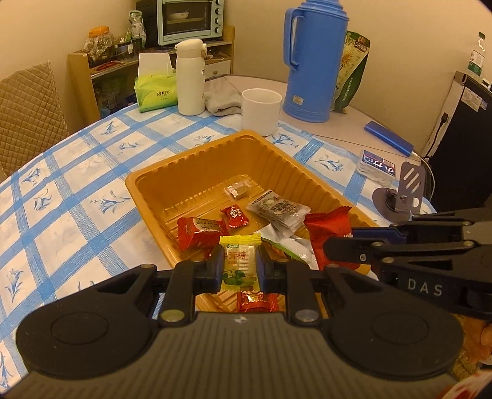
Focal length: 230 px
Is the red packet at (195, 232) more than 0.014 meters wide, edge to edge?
Yes
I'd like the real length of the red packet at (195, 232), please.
~0.063 meters
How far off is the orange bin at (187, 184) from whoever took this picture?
~0.329 meters
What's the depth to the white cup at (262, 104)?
~0.415 meters
